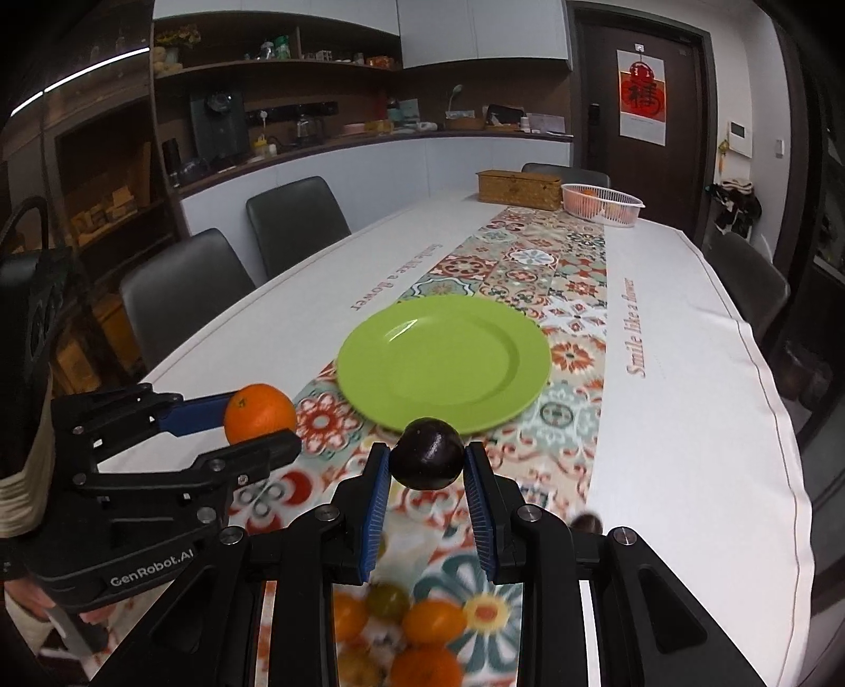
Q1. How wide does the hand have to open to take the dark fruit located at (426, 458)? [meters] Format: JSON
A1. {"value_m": 0.03}

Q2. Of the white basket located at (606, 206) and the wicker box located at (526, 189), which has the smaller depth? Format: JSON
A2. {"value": "white basket"}

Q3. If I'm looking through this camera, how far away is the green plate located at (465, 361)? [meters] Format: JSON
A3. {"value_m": 0.34}

